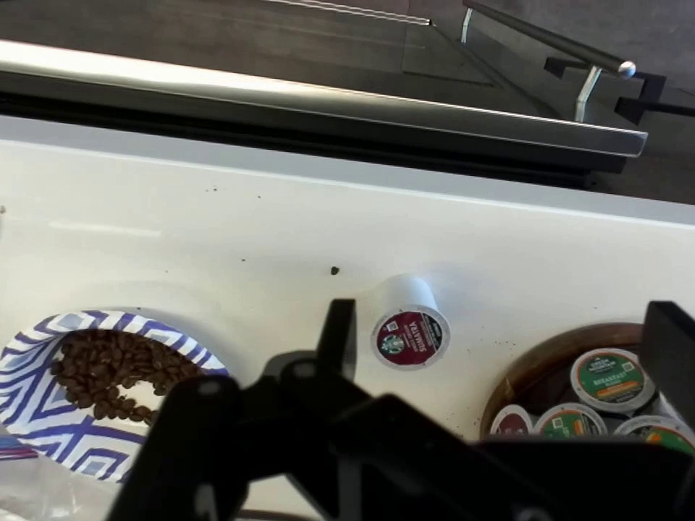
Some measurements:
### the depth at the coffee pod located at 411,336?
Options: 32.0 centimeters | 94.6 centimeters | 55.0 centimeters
32.0 centimeters

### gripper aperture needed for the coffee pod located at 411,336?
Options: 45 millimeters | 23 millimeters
45 millimeters

